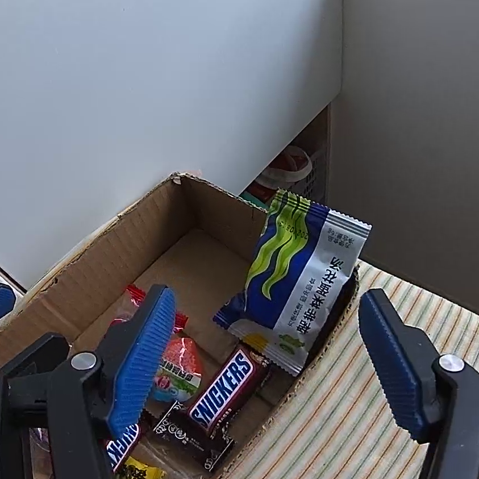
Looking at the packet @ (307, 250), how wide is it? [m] 0.054 m
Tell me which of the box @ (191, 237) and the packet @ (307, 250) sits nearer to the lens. The packet
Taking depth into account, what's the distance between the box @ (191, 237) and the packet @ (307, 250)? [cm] 12.7 cm
